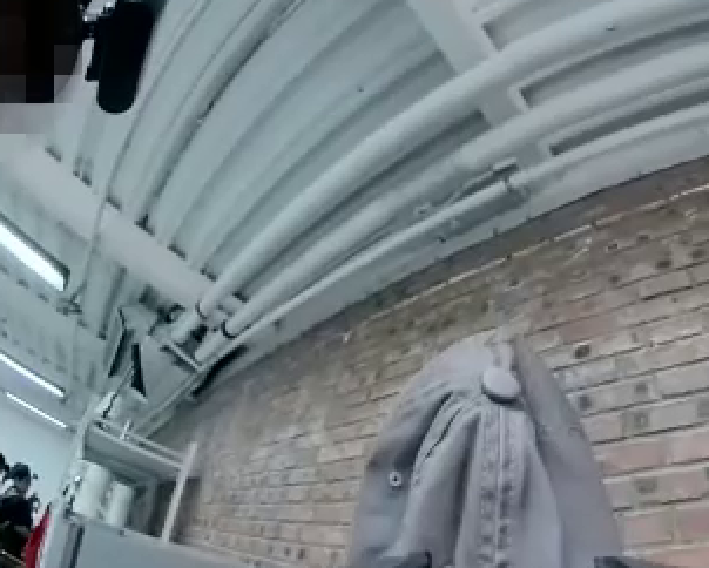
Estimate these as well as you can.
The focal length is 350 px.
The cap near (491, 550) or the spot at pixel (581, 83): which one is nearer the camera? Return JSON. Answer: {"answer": "cap near (491, 550)"}
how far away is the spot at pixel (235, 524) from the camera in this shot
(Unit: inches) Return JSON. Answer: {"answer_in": 49}
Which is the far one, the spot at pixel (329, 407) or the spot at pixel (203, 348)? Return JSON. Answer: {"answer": "spot at pixel (203, 348)"}
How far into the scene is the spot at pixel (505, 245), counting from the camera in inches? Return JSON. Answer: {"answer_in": 41}
